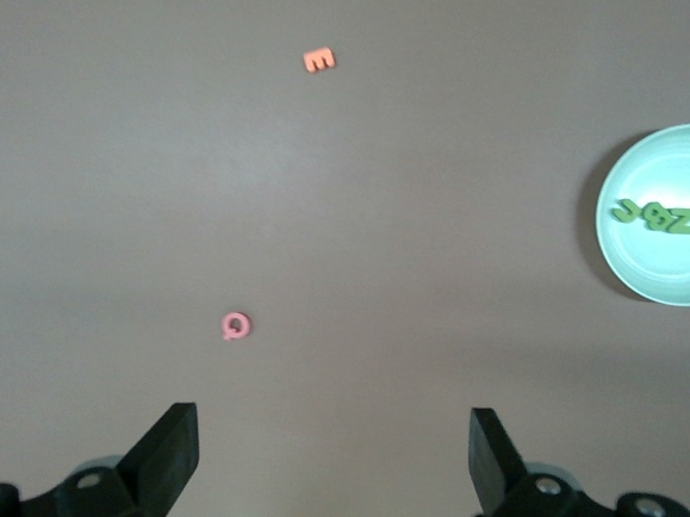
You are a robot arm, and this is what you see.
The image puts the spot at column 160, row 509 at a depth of 127 mm.
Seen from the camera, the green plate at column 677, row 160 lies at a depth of 498 mm.
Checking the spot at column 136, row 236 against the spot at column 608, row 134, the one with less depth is the spot at column 608, row 134.
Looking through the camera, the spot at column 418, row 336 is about 559 mm away.
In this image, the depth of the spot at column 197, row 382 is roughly 599 mm.
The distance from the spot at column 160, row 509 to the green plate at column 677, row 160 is 591 mm.
